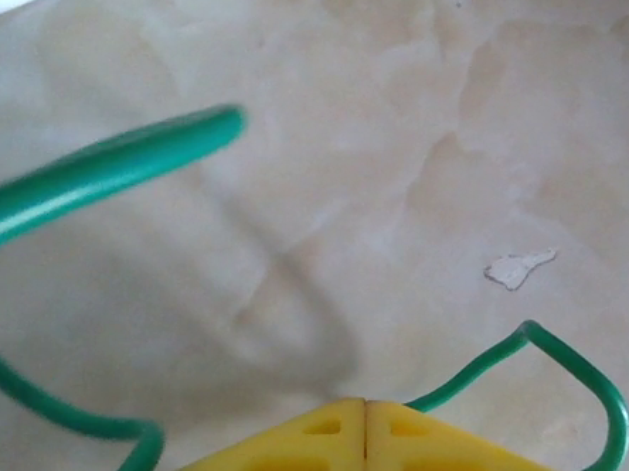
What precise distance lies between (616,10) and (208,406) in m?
0.13

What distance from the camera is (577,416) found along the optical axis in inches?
4.26

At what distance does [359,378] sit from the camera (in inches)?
4.04

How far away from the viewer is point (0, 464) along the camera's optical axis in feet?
0.30

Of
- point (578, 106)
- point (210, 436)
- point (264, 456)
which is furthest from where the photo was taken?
point (578, 106)

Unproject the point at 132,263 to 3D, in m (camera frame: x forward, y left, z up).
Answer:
(0.099, 0.031, -0.005)

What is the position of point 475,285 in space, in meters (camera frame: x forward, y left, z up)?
(0.109, -0.032, -0.010)

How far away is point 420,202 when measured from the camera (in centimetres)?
11.0

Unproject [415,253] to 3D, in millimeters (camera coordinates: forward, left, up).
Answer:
(108, -20, -4)

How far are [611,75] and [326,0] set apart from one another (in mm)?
68

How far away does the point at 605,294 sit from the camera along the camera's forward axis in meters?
0.11

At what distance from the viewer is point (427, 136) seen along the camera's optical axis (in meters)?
0.11

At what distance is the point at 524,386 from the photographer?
0.11 meters

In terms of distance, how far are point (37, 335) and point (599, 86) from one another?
0.12 meters

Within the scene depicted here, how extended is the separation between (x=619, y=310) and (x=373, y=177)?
0.06 meters

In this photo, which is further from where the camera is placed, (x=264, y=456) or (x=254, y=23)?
(x=254, y=23)

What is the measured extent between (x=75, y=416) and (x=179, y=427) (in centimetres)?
1.7

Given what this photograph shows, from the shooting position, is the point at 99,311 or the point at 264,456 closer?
the point at 264,456

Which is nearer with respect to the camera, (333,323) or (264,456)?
(264,456)

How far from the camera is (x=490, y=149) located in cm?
11.5

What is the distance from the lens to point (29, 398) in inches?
3.68

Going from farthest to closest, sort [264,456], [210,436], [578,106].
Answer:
[578,106] → [210,436] → [264,456]

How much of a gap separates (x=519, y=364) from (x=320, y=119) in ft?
0.20
